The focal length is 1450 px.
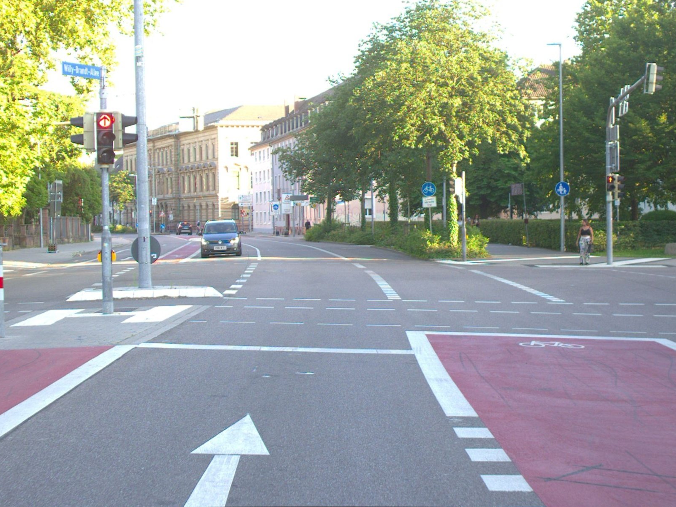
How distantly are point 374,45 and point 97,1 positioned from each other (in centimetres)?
1595

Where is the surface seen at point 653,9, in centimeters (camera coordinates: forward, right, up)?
(5974, 1299, 996)

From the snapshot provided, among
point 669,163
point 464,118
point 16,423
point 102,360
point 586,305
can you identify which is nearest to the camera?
point 16,423

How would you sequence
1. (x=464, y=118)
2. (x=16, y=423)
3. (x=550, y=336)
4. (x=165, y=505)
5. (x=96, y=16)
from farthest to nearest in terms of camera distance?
(x=464, y=118)
(x=96, y=16)
(x=550, y=336)
(x=16, y=423)
(x=165, y=505)

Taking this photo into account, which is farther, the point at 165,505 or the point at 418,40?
the point at 418,40

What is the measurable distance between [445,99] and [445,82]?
1.30 m

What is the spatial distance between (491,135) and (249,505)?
47138 millimetres

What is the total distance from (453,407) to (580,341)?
7.59 metres

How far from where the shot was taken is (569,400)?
12.7 meters

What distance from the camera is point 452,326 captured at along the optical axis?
69.7 feet

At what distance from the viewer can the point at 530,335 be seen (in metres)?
19.7

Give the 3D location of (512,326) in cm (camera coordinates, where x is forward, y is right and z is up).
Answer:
(2160, 260, -108)

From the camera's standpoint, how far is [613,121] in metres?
58.1

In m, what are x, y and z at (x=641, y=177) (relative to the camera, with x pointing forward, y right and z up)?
(59.55, 12.43, 3.11)

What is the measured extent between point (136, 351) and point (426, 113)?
3843 cm

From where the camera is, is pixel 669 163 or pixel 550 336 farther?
pixel 669 163

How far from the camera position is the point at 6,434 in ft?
33.4

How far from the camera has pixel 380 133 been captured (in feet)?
218

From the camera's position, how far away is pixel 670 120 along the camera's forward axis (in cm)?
5736

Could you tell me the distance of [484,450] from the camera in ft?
32.0

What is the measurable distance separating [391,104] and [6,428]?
4705 cm

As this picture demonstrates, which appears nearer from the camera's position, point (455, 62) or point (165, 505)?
point (165, 505)

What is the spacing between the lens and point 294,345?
57.4ft
